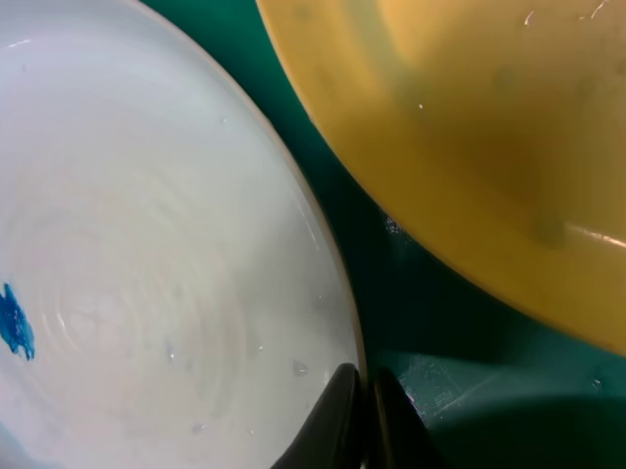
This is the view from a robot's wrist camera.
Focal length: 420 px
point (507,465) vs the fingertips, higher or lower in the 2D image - Lower.
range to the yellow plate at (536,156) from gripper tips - 62 mm.
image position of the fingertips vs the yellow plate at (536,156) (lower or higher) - Lower.
